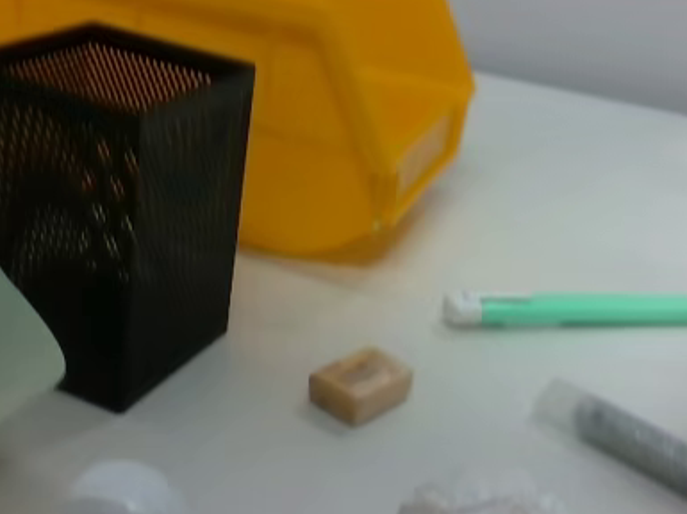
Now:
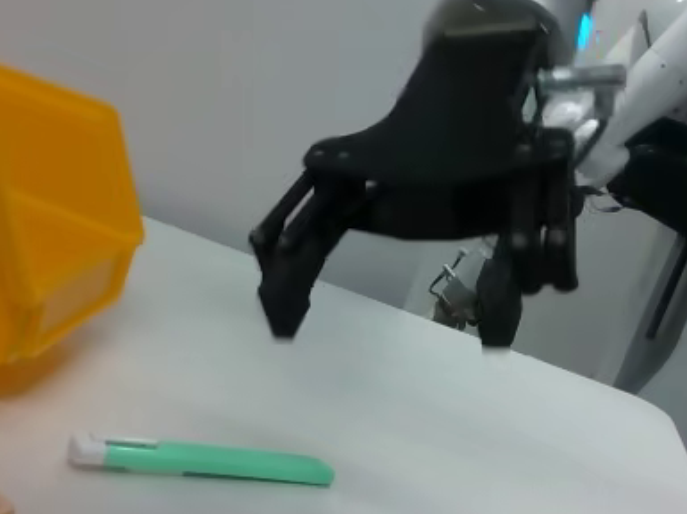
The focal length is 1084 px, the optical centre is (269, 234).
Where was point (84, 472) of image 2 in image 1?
[461, 330]
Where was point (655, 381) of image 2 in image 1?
out of view
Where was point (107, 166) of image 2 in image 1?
[430, 21]
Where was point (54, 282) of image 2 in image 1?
[405, 148]
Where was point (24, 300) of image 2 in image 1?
[381, 169]
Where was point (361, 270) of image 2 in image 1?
[683, 91]
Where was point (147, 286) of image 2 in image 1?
[471, 138]
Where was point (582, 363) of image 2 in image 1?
out of view
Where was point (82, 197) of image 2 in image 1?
[407, 57]
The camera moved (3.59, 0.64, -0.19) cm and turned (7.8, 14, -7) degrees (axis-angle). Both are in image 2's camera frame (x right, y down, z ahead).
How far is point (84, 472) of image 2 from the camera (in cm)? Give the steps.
Same point in image 1: (461, 330)
Lens distortion: small
Without the rotation = (461, 330) rotated by (-7.8, -14, 7) degrees = (173, 487)
Disparity in x = 173 − 84 = 89 px
Pixels from centre = 173 − 269 = -96 px
Depth = (focal length × move right − pixels from centre × move ahead) ÷ disparity = (1084 × 3.59 − (-96) × (-0.19)) ÷ 89 = (3891.56 − 18.24) ÷ 89 = 3873.32 ÷ 89 = 43.5 cm
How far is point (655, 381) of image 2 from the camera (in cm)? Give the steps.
Same point in image 1: out of view, so can't triangulate
Depth ≈ 195.8 cm
